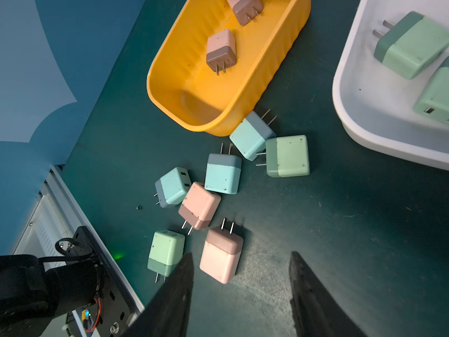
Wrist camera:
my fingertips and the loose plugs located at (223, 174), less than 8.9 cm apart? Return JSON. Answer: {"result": false}
